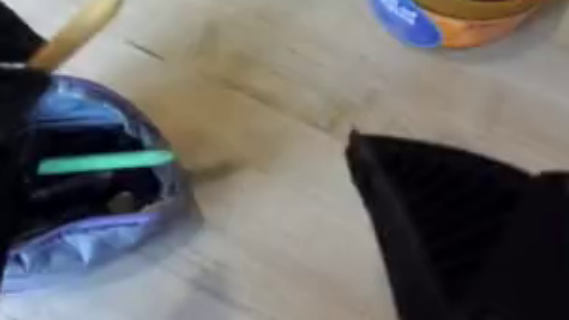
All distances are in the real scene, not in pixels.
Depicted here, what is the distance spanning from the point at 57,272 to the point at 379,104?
0.250 metres

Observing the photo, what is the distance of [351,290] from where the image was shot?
1.545 ft

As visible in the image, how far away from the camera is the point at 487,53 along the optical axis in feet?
1.700

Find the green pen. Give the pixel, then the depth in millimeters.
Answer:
(106, 160), 413 millimeters

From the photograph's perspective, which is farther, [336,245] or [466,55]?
[466,55]

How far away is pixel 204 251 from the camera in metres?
0.473

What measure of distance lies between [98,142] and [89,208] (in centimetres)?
4.3

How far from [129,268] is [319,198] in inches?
5.44

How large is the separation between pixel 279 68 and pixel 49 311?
9.22 inches

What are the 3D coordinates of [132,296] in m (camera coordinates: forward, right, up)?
(0.463, -0.102, -0.091)

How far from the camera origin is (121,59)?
504mm

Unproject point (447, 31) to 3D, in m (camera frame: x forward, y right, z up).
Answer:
(0.464, 0.105, 0.085)

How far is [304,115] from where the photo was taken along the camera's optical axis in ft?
1.640

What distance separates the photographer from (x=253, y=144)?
493 mm

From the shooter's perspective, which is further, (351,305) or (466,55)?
(466,55)

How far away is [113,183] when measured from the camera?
1.474 ft

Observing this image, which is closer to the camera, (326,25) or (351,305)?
(351,305)

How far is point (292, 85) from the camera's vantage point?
1.659 ft

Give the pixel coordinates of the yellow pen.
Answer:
(76, 29)
